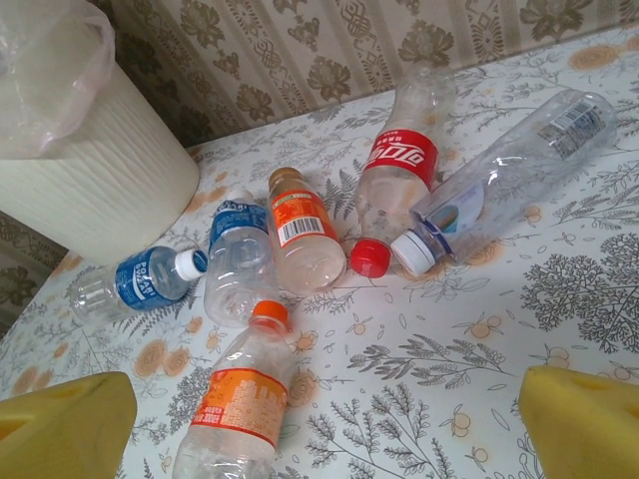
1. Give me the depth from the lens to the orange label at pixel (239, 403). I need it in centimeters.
25.3
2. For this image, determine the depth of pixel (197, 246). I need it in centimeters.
48.6
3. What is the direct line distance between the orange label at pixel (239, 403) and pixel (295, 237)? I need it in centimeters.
12.7
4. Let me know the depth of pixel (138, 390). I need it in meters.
0.376
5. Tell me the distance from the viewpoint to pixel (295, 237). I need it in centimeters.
30.9
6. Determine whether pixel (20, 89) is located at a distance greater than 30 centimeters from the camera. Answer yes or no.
yes
